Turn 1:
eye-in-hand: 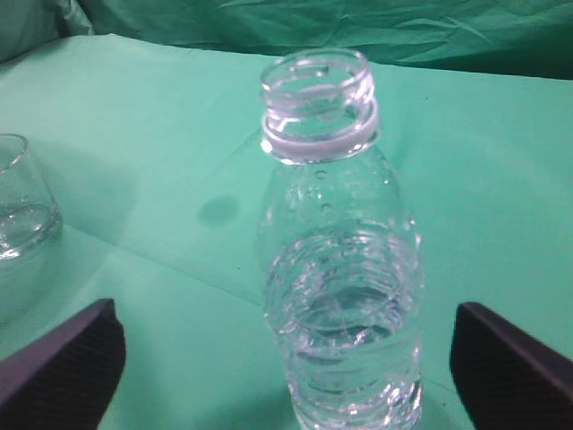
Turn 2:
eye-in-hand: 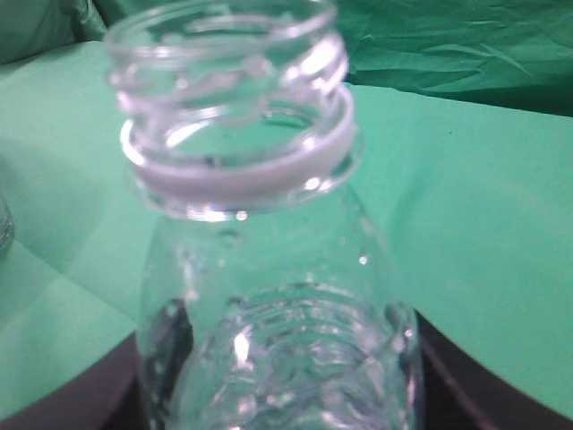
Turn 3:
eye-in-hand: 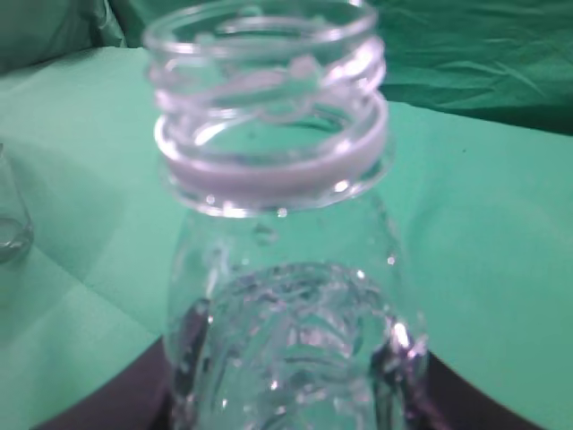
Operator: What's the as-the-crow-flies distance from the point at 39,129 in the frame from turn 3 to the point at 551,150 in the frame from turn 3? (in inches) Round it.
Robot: 21 inches
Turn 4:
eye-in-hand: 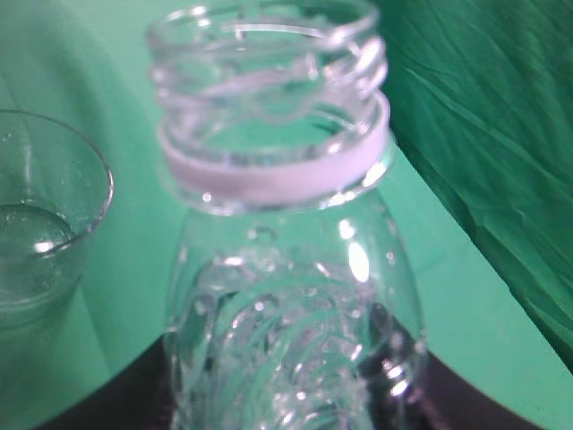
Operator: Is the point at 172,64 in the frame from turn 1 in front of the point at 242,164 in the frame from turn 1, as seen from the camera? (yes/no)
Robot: No
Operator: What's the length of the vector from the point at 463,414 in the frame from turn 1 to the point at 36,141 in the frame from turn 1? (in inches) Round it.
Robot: 20 inches
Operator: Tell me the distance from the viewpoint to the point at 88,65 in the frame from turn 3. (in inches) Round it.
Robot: 29 inches
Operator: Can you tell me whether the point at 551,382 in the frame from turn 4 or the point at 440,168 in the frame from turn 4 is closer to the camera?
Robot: The point at 551,382 in the frame from turn 4
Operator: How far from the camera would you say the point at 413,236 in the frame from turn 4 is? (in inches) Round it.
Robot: 17 inches
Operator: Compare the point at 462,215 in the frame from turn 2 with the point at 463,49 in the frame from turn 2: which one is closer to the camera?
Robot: The point at 462,215 in the frame from turn 2
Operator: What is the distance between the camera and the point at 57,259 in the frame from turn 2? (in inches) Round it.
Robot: 12 inches
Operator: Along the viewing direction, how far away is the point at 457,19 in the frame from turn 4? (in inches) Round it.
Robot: 18 inches
